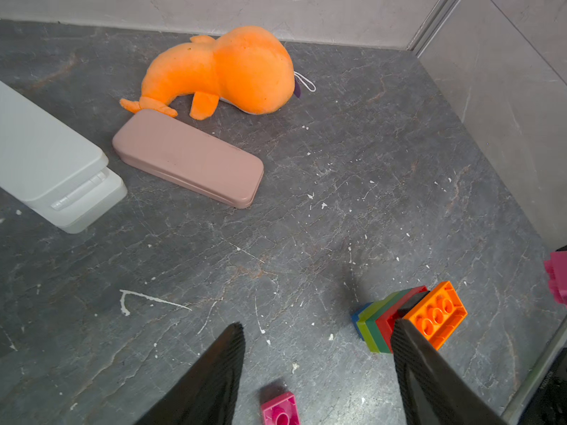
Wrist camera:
L/R offset from the gripper to the orange lego brick ... Right: 104 millimetres
EE-frame delta to the pink case @ 162,146 ... Left: 182 millimetres, up: 18 millimetres and forward: 213 millimetres
camera-to-orange lego brick distance ... 210 millimetres
